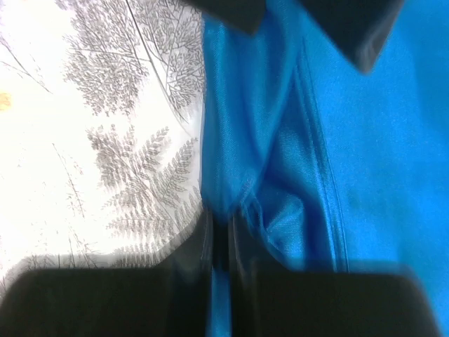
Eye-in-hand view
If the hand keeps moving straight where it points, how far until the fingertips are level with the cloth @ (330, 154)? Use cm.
1.6
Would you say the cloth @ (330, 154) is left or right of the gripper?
right
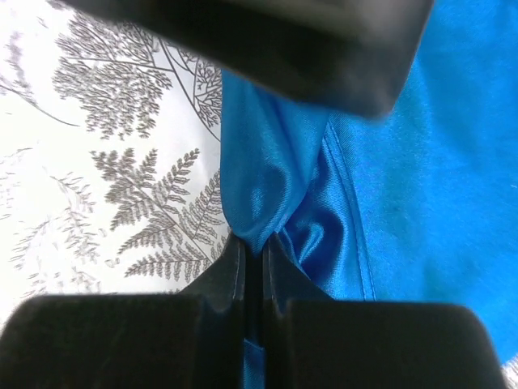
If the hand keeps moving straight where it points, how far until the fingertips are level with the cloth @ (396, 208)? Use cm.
1.0
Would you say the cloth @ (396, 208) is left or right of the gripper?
right
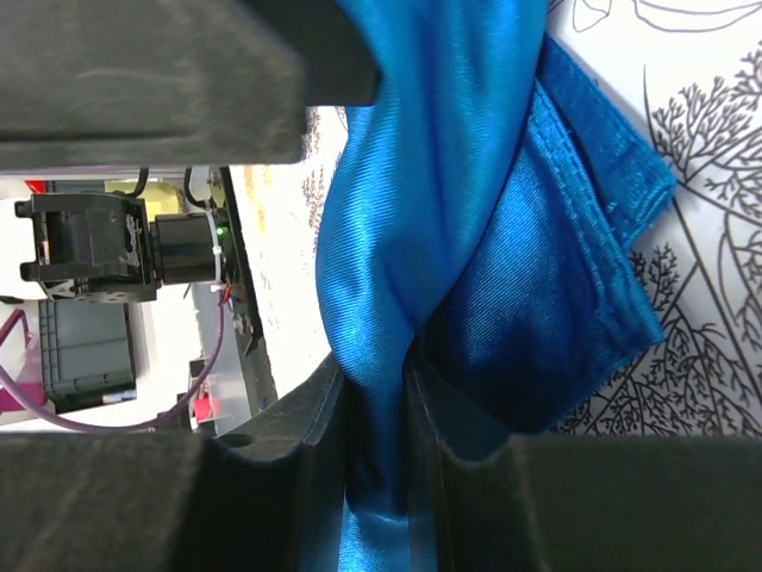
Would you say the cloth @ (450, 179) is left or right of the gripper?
right
